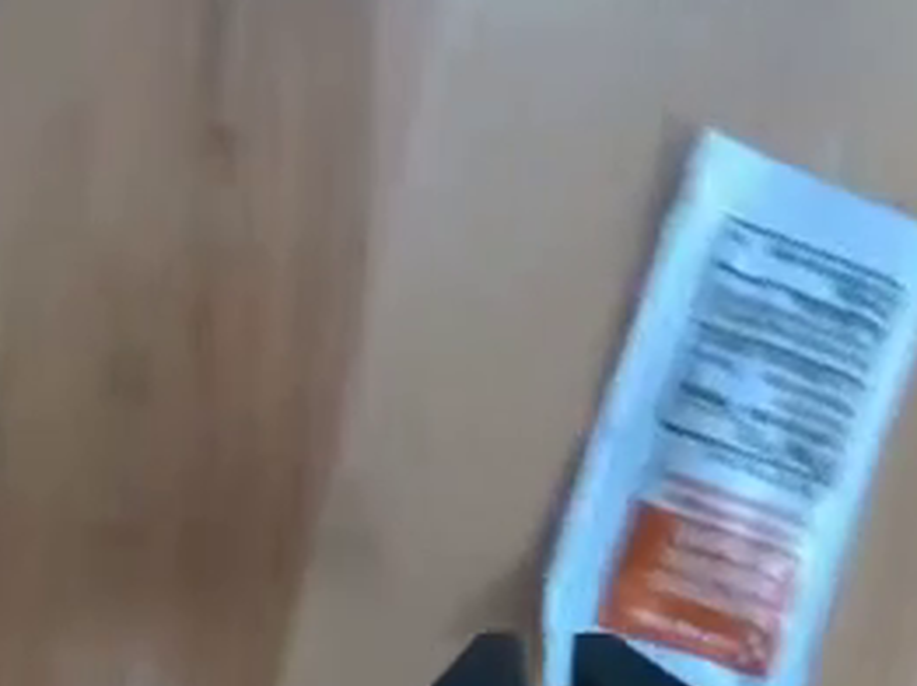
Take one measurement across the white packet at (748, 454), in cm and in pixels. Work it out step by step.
Physical span: about 3.4 cm
Edge pixels: (602, 409), (866, 492)
Span in pixels = sqrt((866 - 602)^2 + (492 - 409)^2) = 277 px
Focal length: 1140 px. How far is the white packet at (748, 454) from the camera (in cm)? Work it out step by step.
Depth = focal length * physical span / span in pixels = 1140 * 3.4 / 277 = 14.0 cm
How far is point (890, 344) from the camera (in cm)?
13.2
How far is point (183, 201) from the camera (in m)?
0.121
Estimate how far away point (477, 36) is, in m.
0.123
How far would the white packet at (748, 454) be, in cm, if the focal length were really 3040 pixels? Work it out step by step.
Depth = focal length * physical span / span in pixels = 3040 * 3.4 / 277 = 37.3 cm
